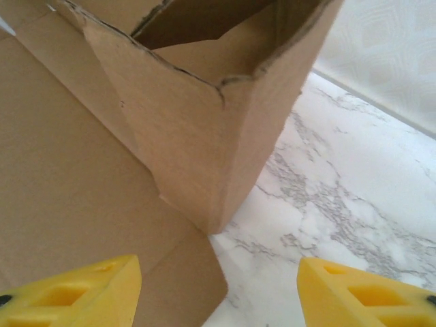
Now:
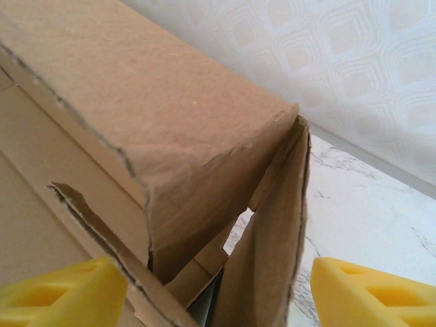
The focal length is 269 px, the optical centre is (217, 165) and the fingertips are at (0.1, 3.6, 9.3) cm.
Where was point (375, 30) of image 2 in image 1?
out of view
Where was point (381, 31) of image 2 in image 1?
out of view
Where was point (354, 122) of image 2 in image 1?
[368, 73]
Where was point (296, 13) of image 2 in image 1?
out of view
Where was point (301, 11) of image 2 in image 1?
out of view
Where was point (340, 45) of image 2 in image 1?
out of view
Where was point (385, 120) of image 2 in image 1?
[396, 69]
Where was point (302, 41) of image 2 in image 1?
out of view
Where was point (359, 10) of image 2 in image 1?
out of view
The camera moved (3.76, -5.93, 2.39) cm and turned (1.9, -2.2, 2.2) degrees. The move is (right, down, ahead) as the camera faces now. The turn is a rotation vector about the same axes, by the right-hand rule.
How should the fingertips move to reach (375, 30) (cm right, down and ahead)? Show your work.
Same point in image 1: out of view, so can't triangulate
Depth by eye ≈ 21.6 cm
Right of the camera ≈ 12.8 cm
Down from the camera ≈ -11.0 cm
From the fingertips = (right, down, depth) - fingertips = (12.8, -11.0, 21.6) - (0.1, 3.6, 9.3) = (12.7, -14.6, 12.3) cm
Is that point where the fingertips would close? no
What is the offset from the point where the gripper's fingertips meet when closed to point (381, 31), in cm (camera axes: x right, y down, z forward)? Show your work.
Same point in image 1: out of view, so can't triangulate
Depth by eye ≈ 21.5 cm
Right of the camera ≈ 13.2 cm
Down from the camera ≈ -10.9 cm
From the fingertips = (right, down, depth) - fingertips = (13.2, -10.9, 21.5) - (0.1, 3.6, 9.3) = (13.1, -14.5, 12.2) cm
Is that point where the fingertips would close? no
